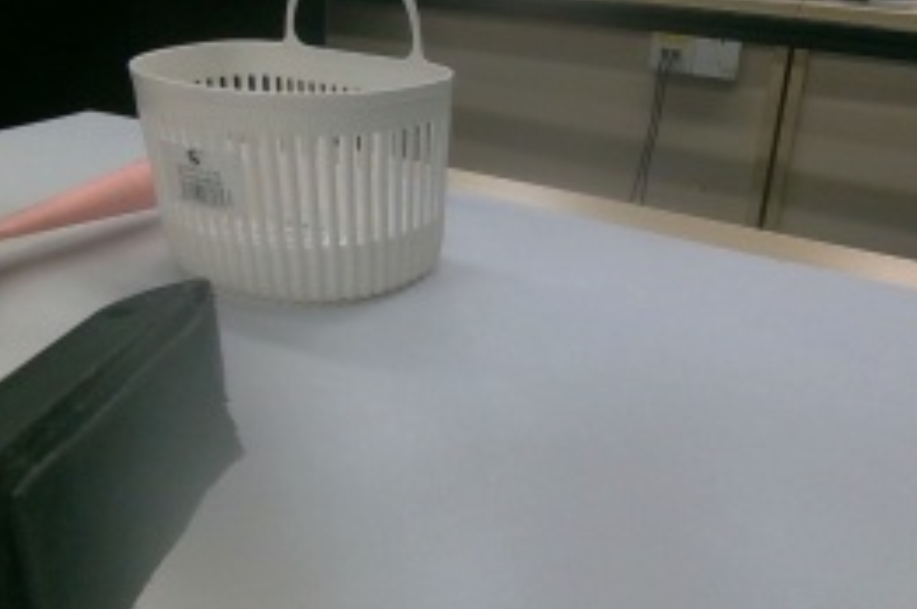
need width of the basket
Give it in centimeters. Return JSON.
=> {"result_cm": 15.0}
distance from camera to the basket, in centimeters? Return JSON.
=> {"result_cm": 31.4}
